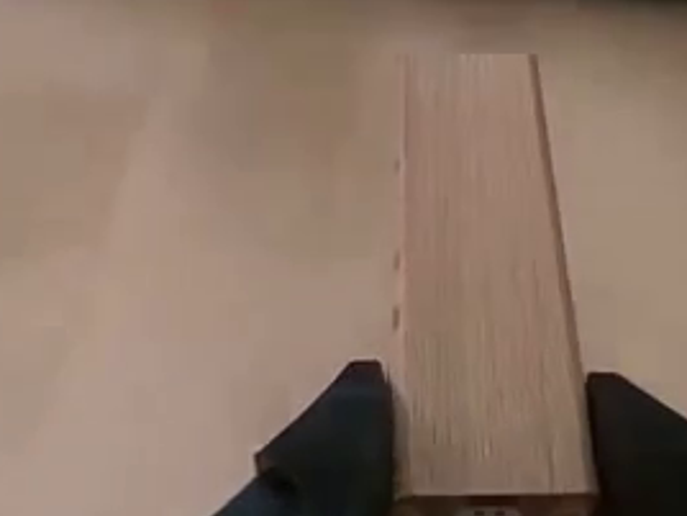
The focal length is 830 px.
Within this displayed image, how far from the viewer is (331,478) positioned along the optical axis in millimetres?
76

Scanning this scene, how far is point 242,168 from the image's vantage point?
20.2 cm

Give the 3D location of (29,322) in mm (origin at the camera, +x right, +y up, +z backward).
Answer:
(-63, -13, -173)

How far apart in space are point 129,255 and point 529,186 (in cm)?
9.8

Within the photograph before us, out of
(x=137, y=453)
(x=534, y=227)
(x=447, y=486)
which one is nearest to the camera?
(x=447, y=486)

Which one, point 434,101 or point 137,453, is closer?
point 434,101

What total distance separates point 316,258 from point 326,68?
6.7cm

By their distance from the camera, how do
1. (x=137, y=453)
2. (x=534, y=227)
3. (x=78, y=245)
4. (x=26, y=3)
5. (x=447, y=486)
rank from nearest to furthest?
(x=447, y=486)
(x=534, y=227)
(x=137, y=453)
(x=78, y=245)
(x=26, y=3)

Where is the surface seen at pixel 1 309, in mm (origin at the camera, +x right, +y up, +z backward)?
(-69, -10, -174)

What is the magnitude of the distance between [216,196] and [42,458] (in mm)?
70

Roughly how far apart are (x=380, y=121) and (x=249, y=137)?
0.033 metres

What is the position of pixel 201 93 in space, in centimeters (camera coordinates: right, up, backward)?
(-3.6, 4.2, -21.9)

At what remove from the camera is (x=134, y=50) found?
22.9 cm

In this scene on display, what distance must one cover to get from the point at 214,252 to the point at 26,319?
40 mm

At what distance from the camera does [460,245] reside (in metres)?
0.114

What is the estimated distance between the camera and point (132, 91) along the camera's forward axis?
21.8 cm

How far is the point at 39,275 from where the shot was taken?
18.0 centimetres

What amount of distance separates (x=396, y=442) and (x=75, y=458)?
0.081 m

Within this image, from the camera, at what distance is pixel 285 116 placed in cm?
21.5

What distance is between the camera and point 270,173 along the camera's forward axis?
7.95 inches

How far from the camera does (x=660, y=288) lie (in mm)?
182

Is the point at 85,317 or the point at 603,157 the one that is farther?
the point at 603,157

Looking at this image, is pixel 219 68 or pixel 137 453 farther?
pixel 219 68
